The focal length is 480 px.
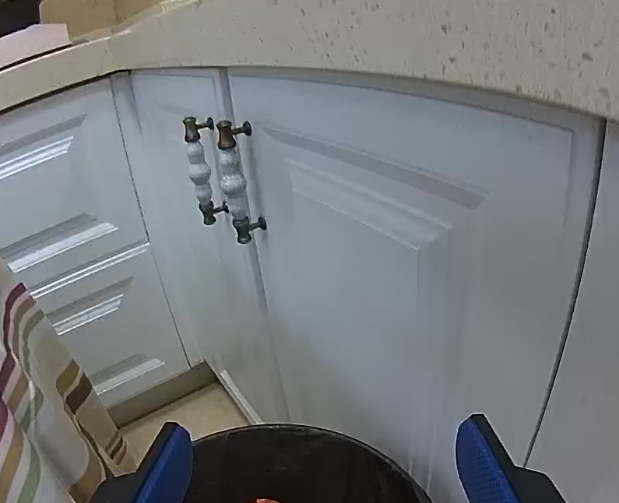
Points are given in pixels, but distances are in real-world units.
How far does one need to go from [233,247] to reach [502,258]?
14.43 inches

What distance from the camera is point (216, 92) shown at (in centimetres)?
42.5

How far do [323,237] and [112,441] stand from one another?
0.450 metres

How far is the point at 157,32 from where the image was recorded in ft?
1.454

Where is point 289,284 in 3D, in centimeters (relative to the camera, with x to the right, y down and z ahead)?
(-1.9, 3.1, 44.9)

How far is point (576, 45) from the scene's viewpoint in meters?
0.119

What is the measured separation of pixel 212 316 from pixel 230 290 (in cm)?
15.8

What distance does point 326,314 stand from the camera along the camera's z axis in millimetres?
405

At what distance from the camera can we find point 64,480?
0.314 meters

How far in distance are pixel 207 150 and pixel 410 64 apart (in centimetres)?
33.2

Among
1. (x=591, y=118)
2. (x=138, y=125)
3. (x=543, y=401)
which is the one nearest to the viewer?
(x=591, y=118)

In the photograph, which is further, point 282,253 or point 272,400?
point 272,400

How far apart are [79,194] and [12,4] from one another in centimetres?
46.4

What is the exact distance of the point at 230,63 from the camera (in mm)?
325

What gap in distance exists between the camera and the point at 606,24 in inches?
4.18

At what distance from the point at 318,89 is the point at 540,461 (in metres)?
0.264

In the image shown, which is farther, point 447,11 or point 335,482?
point 335,482

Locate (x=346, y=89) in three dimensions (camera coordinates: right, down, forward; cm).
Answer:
(2.1, -9.6, 27.2)

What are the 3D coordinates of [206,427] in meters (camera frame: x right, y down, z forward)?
(-0.221, 0.370, 0.951)

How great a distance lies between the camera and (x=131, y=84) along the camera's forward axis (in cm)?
71.9

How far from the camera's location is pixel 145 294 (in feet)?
2.880

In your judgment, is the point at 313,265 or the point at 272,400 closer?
the point at 313,265

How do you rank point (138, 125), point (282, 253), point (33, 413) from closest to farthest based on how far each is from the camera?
point (33, 413), point (282, 253), point (138, 125)
